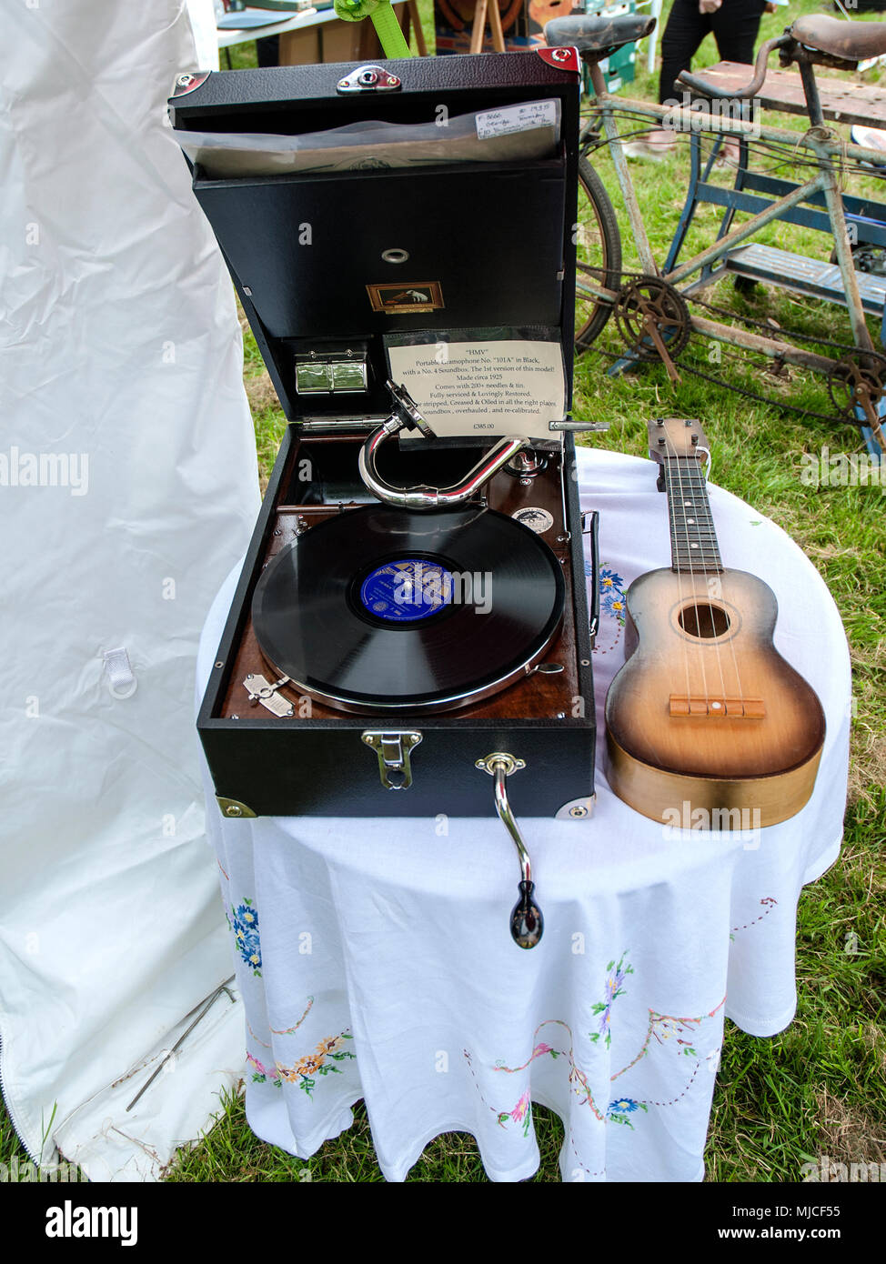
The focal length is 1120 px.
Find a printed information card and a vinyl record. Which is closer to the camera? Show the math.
Printed information card: at (483, 386), depth ≈ 100.4 cm
Vinyl record: at (407, 606), depth ≈ 89.9 cm
Depths: 89.9 < 100.4
Closer to the camera: vinyl record
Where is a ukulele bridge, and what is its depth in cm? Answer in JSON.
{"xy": [718, 707], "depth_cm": 83.5}
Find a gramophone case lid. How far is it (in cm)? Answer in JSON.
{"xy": [393, 213], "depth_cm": 89.8}
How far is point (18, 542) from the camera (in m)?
1.074
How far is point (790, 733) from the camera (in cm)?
82.4
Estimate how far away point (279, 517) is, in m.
1.008
